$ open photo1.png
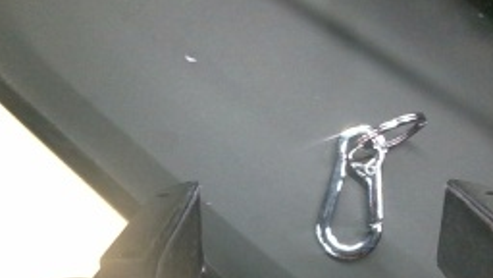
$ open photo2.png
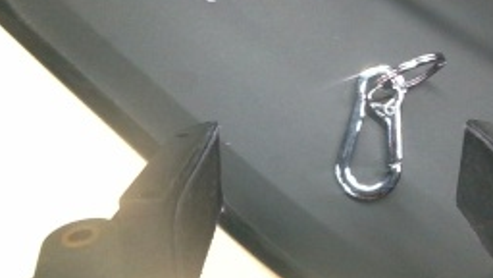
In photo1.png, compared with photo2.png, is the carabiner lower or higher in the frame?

Lower.

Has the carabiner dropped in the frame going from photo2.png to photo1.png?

Yes.

